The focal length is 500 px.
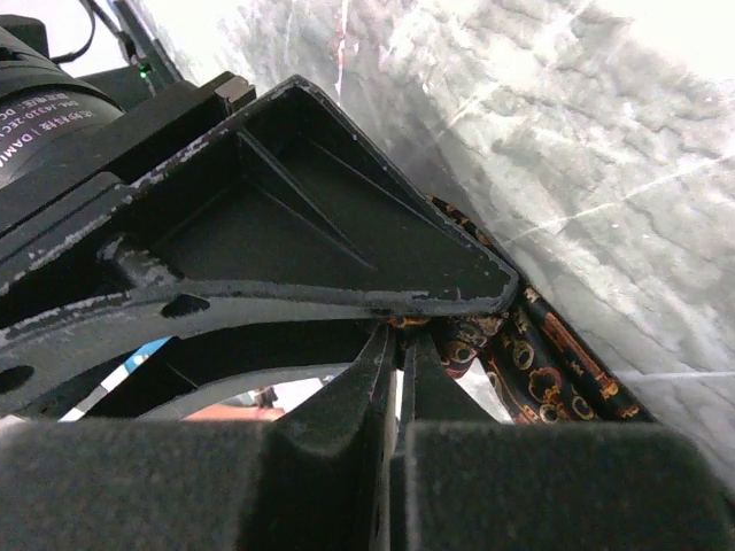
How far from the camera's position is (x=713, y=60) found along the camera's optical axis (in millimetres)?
70

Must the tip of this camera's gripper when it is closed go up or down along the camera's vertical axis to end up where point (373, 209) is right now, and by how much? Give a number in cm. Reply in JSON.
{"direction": "up", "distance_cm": 3.5}

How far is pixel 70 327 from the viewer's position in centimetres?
10.0

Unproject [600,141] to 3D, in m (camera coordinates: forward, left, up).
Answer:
(0.094, -0.046, 0.027)

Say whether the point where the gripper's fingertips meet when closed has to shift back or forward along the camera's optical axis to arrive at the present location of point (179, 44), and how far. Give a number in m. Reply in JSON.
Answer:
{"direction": "forward", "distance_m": 0.224}

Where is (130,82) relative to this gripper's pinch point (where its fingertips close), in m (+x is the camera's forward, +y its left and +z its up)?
(0.298, 0.212, 0.183)

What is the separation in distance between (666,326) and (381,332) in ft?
0.225

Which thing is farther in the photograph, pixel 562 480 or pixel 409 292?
pixel 409 292

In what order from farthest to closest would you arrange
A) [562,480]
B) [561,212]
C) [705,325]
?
[561,212], [705,325], [562,480]

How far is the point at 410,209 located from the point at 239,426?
0.346ft

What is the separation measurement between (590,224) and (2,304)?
118 millimetres

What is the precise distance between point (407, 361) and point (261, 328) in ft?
0.194

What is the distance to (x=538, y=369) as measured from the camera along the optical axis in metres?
0.128

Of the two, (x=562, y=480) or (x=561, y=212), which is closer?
(x=562, y=480)

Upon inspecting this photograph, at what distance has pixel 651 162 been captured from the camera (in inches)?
3.36

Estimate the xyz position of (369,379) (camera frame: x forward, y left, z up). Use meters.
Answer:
(0.099, -0.001, -0.021)

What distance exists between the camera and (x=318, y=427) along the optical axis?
7.6cm

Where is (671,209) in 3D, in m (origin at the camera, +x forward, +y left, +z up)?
(0.086, -0.056, 0.012)

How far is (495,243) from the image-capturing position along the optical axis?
0.453 ft

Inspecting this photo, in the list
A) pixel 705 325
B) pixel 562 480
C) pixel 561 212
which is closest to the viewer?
pixel 562 480

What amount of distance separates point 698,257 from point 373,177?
81 mm

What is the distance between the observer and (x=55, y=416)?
0.141m

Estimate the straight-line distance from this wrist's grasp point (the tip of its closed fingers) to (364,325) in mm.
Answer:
13

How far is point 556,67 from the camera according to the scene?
96mm

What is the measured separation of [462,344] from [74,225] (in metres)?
0.095

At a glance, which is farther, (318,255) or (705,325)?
(318,255)

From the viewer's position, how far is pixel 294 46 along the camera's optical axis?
7.91 inches
